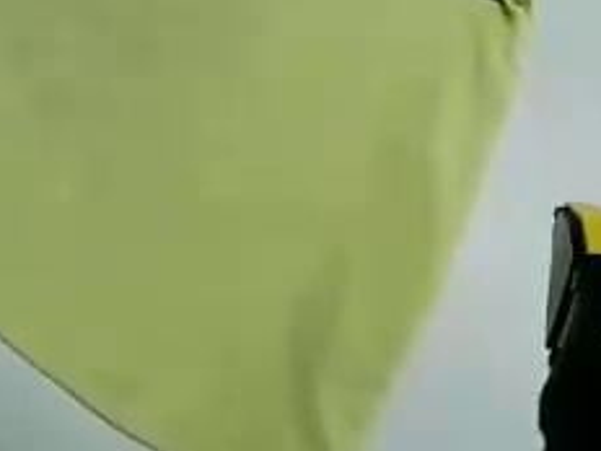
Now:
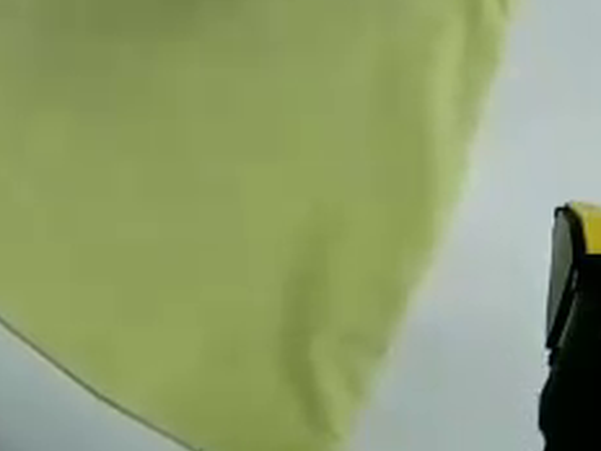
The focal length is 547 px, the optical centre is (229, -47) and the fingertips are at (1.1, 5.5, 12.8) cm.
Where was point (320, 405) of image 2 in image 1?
[322, 434]
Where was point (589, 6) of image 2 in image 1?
[593, 59]
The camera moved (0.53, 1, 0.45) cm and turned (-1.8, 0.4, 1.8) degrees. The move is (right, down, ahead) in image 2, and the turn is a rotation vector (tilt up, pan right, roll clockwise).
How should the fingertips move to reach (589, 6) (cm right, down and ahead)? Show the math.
Same point in image 1: (593, 59)
Lens distortion: too large to triangulate
Depth ≈ 20.3 cm
Right of the camera ≈ 15.8 cm
Down from the camera ≈ 2.3 cm
Offset = (right, down, depth) − fingertips = (15.8, 2.3, 20.3) − (1.1, 5.5, 12.8) = (14.7, -3.2, 7.5) cm
Would the fingertips close on that exact spot? no
